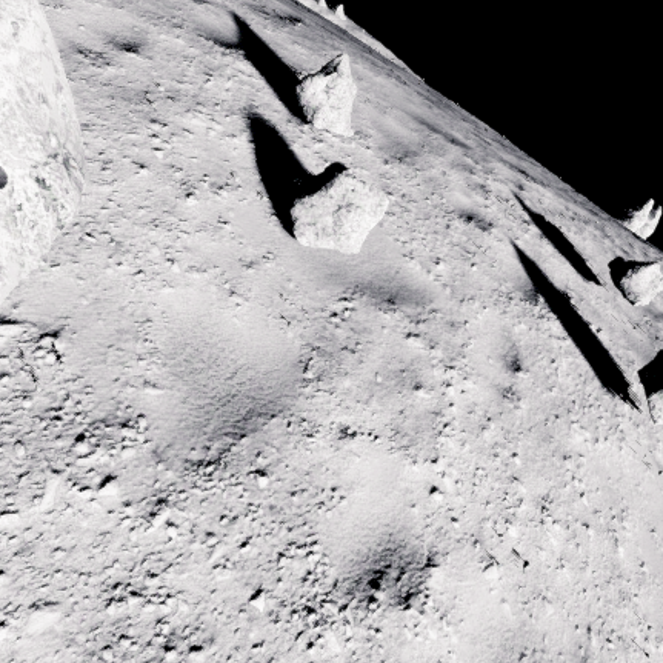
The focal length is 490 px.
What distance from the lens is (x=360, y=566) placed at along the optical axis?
2.56m

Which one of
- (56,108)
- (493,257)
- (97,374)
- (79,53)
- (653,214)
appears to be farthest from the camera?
(653,214)

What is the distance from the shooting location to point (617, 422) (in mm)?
4996

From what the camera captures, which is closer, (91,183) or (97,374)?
(97,374)

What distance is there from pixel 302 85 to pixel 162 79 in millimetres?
1234

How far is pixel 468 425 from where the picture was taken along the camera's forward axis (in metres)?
3.63

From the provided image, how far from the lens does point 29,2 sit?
2514mm

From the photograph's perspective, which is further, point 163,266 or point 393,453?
point 393,453

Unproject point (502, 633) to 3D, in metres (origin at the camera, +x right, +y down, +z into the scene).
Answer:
(0.96, 1.71, 2.88)

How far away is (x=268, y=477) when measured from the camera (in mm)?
2513

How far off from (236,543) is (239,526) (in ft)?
0.25

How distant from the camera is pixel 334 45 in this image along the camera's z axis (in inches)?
287

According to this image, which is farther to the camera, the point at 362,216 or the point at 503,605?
the point at 362,216

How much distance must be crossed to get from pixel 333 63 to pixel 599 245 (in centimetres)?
604

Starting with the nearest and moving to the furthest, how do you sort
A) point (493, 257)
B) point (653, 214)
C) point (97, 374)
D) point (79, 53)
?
point (97, 374) → point (79, 53) → point (493, 257) → point (653, 214)

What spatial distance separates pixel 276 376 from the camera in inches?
113

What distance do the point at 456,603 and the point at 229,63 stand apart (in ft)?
15.3

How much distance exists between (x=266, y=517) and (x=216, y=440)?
45 cm

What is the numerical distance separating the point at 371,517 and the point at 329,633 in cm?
62

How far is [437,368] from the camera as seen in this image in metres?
3.77

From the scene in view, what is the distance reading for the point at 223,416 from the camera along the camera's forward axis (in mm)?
2539

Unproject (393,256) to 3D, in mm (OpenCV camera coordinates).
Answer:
(517, -651, 4245)

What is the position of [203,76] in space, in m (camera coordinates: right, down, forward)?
(-1.10, -2.19, 4.14)
